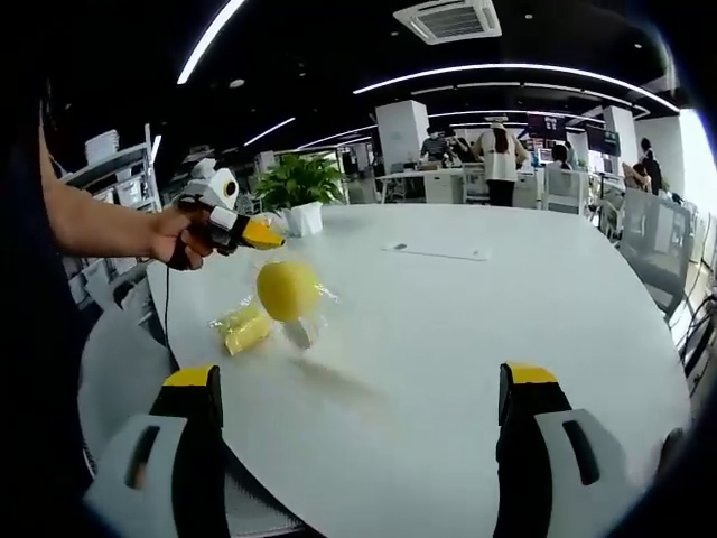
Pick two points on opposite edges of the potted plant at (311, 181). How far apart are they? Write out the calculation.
Real span ≈ 26.2 cm
Edges: (282, 212), (329, 163)
Span in the image = √((329 - 282)² + (212 - 163)²) = 68 px
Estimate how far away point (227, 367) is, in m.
0.313
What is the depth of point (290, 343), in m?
0.356
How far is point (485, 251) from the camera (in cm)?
54.0
